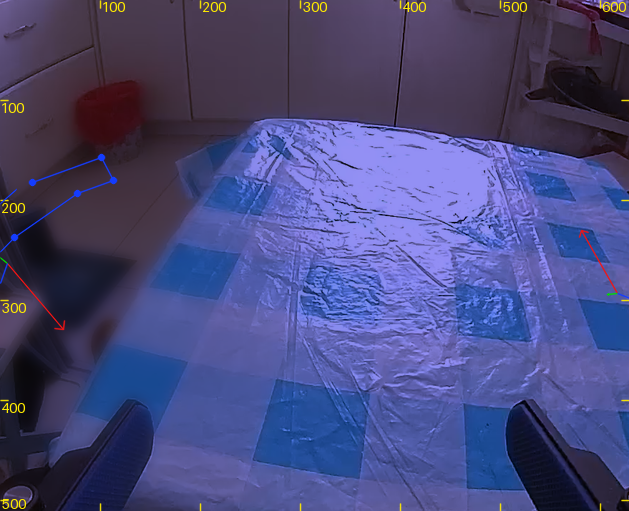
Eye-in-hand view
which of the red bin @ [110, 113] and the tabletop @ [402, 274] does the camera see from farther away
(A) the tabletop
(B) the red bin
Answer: B
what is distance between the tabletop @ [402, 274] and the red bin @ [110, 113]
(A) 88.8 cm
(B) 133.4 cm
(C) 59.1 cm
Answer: B
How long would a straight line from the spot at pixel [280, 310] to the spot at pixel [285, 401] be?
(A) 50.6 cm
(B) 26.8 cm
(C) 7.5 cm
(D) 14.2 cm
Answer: C
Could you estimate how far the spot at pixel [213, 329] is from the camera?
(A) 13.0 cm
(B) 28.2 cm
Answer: B
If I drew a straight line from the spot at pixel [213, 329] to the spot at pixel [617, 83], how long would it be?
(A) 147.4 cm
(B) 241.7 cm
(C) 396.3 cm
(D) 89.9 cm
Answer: A
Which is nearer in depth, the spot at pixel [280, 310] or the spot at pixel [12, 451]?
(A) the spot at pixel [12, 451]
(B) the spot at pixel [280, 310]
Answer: B
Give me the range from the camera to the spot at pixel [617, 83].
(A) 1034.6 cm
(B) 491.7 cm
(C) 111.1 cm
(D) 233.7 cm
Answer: C
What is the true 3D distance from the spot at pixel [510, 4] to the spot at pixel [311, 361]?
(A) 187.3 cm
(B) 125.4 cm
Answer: B
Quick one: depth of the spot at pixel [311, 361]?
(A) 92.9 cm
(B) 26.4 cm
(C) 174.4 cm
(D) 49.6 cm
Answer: B
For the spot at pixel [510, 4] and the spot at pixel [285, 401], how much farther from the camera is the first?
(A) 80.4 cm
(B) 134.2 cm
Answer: A
